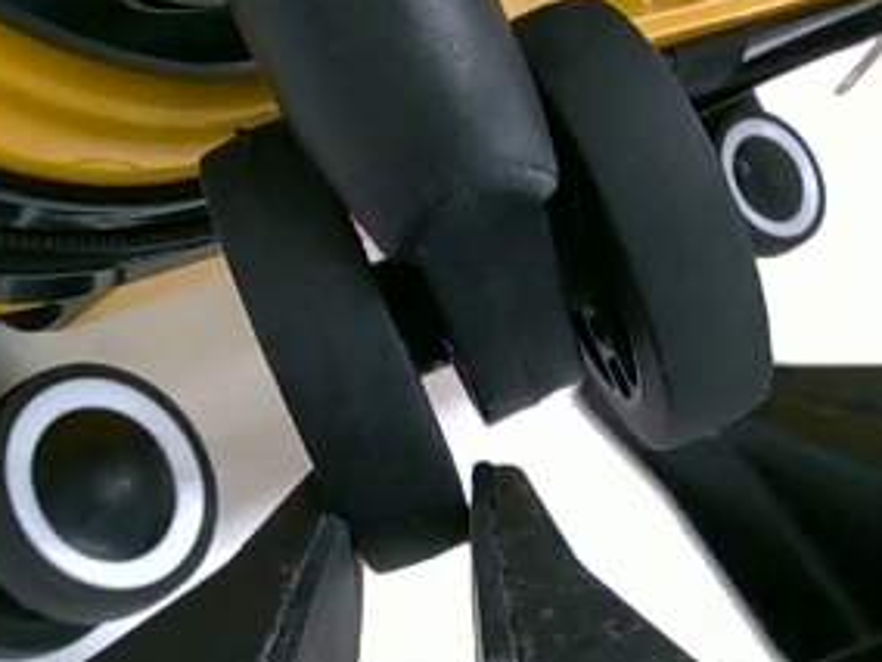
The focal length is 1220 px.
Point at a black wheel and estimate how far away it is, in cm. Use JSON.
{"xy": [333, 343], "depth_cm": 12.0}
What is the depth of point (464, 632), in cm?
35.5
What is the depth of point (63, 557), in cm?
22.9
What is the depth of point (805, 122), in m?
0.557
